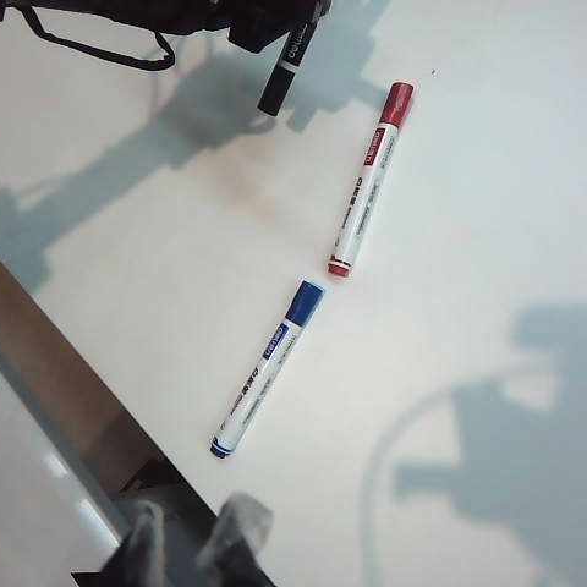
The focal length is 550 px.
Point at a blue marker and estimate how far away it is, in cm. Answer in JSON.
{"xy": [267, 369], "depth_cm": 40.5}
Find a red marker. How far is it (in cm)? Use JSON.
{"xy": [369, 182], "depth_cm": 39.7}
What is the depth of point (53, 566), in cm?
45.8
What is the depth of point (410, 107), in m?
0.407
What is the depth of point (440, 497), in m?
0.363
